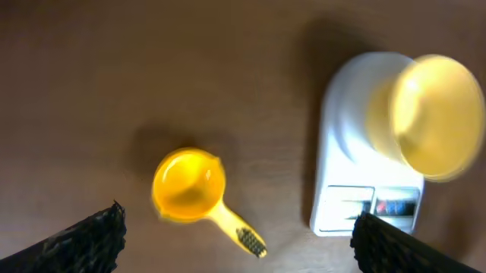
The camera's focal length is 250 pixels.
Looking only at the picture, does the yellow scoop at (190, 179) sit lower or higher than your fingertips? higher
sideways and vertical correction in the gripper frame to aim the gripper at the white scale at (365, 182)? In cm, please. right by 14.6 cm / down by 10.5 cm
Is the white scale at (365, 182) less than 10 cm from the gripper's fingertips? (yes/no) no
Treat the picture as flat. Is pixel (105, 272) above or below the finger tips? below
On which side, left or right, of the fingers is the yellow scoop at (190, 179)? left
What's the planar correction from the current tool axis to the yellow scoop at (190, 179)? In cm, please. left by 5.3 cm / down by 7.5 cm
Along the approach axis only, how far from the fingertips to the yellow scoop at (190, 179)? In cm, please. 13.3 cm
